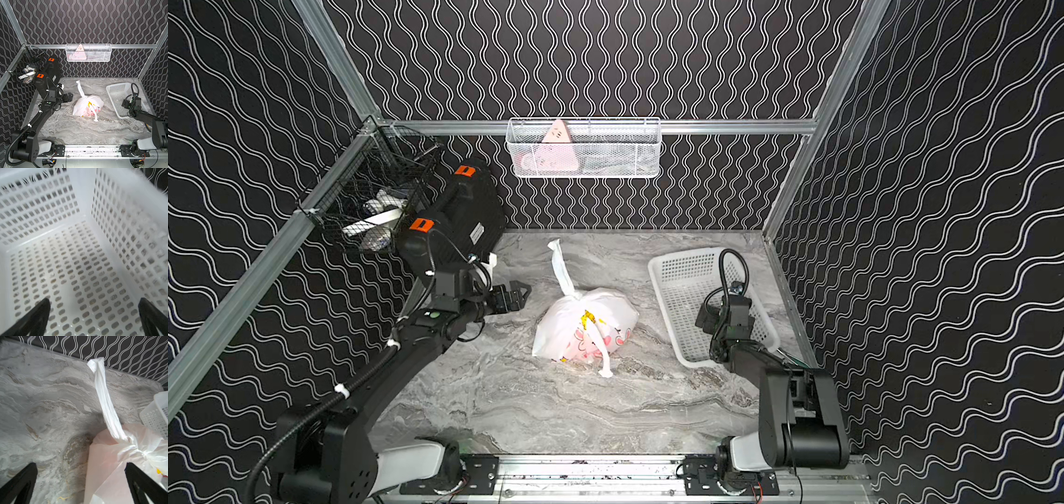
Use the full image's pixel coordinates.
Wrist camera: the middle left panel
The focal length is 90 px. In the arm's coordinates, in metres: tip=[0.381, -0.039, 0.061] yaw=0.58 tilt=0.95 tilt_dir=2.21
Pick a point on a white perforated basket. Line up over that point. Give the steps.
White perforated basket: at (30, 212)
Going straight down, the gripper lands at: (98, 304)
Offset right in the image: about -0.143 m
Offset up in the image: about 0.161 m
Image right, in the arm's axes = (cos(yaw), sin(yaw)) = (cos(0.58), sin(0.58)) = (0.836, 0.548)
Image up, in the arm's axes = (-sin(yaw), cos(yaw)) = (-0.548, 0.836)
Move = offset right * image right + offset up * image up = -0.143 * (0.836, 0.548) + 0.161 * (-0.548, 0.836) = (-0.208, 0.056) m
Target = tip + move = (0.381, -0.039) + (-0.208, 0.056) = (0.173, 0.017) m
Length of the move = sqrt((-0.208)^2 + 0.056^2) = 0.215 m
Lined up already (within 0.02 m)? 0.215 >= 0.02, so no
